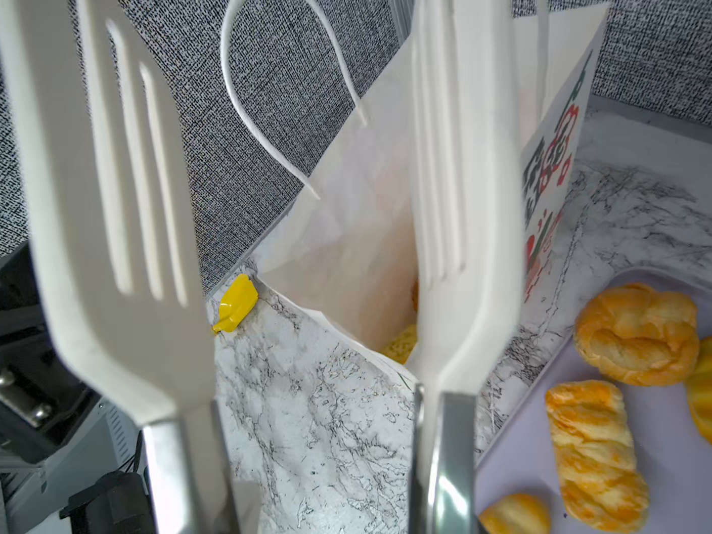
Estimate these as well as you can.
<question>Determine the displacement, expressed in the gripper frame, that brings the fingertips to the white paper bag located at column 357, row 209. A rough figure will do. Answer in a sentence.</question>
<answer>The arm brings its fingertips to the white paper bag located at column 357, row 209 by translating the gripper 2 cm to the right, 3 cm up and 18 cm forward.</answer>
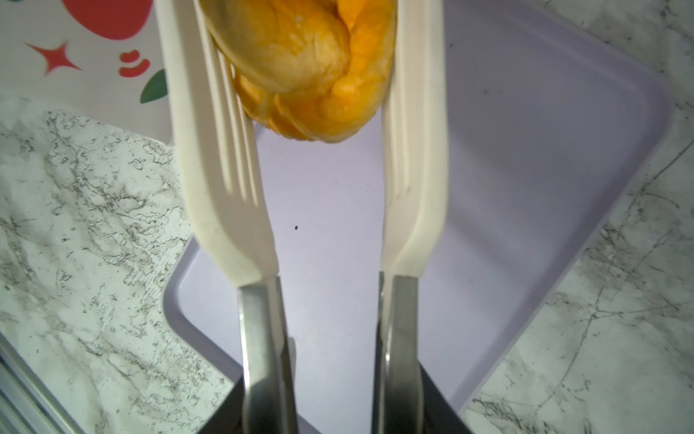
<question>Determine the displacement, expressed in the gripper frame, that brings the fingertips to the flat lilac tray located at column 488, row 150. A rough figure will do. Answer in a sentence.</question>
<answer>The arm brings its fingertips to the flat lilac tray located at column 488, row 150 by translating the gripper 12 cm to the right, 4 cm up and 14 cm forward.</answer>
